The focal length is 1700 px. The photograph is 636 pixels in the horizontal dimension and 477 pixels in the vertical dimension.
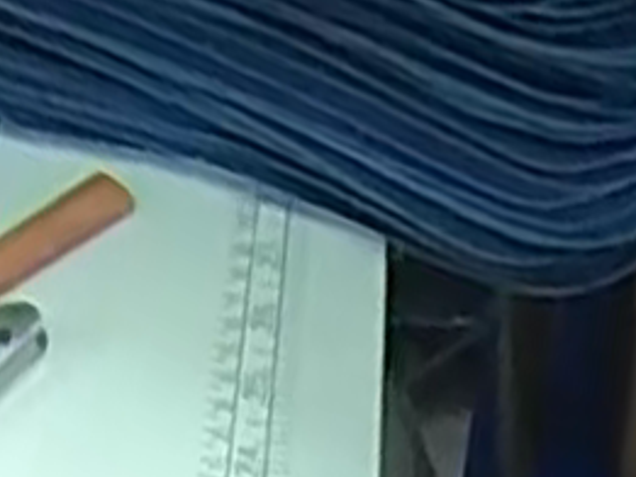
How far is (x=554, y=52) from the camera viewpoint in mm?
455

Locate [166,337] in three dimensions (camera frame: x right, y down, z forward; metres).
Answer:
(-0.042, 0.028, 0.474)

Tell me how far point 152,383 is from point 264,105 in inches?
3.71

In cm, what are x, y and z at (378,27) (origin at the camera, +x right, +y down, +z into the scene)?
(1.7, -6.0, 48.8)

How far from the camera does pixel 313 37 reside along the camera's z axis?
50.5 cm

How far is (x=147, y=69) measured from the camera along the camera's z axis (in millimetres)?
526

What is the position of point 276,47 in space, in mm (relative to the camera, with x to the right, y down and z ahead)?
(-12, -57, 512)

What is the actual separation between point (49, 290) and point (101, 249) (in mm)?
25

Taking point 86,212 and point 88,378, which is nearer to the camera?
point 88,378

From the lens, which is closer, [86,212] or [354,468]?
[354,468]

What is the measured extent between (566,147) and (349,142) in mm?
64

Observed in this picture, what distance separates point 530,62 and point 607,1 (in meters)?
0.035

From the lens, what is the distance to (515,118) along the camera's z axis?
1.546 ft

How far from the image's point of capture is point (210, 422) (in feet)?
1.467

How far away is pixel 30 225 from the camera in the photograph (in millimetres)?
505

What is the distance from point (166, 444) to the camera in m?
0.442

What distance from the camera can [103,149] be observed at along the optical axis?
1.771 ft

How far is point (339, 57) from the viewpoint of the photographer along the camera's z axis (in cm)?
50.2

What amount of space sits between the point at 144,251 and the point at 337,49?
82 mm

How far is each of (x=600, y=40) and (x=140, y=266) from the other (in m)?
0.147
